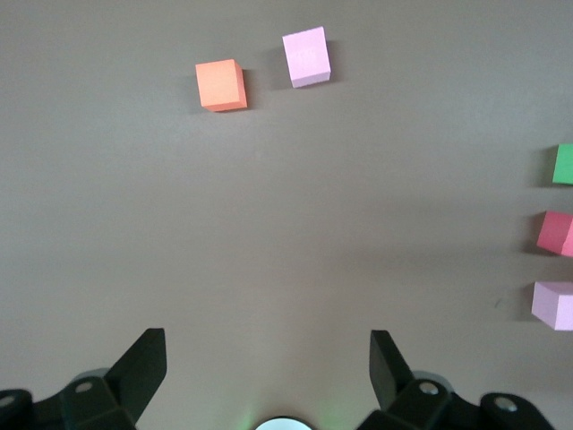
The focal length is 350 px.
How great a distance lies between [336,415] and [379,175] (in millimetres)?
471

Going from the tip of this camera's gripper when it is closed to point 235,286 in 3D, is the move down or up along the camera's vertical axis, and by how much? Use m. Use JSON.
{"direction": "down", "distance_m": 0.062}

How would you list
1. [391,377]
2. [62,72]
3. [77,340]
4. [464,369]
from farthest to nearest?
[77,340], [464,369], [62,72], [391,377]

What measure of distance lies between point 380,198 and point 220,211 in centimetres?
28.1

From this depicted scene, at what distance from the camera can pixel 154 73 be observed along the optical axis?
58.3cm

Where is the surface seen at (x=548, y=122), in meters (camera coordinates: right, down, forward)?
(0.418, -0.156, 0.555)

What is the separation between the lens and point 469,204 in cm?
58.7

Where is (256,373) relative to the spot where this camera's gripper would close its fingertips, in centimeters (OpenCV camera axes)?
(-5.3, 23.7, 50.6)

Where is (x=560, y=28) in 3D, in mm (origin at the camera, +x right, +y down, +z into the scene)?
(415, -293, 531)

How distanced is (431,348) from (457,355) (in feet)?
0.166

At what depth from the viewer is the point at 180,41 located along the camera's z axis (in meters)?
0.571

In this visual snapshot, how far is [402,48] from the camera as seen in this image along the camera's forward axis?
550 mm

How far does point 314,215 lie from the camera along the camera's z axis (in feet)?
1.992

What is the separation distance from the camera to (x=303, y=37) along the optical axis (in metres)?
0.501

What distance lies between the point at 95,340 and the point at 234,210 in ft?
1.282

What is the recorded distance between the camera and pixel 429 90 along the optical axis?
558 mm

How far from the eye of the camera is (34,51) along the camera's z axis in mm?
590

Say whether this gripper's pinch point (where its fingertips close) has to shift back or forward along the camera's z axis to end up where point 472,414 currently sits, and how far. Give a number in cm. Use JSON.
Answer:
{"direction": "back", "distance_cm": 6.4}

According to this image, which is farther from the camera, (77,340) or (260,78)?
(77,340)

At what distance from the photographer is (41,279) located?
2.185 feet

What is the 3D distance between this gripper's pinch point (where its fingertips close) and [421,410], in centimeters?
8.4

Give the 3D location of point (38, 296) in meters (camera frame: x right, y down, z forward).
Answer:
(-0.492, 0.153, 0.673)

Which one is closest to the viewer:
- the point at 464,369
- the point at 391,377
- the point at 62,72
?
the point at 391,377

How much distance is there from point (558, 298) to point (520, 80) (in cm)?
35.1

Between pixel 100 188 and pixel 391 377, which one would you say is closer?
pixel 391 377

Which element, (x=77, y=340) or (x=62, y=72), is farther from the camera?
(x=77, y=340)

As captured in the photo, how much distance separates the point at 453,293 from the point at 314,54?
1.528ft
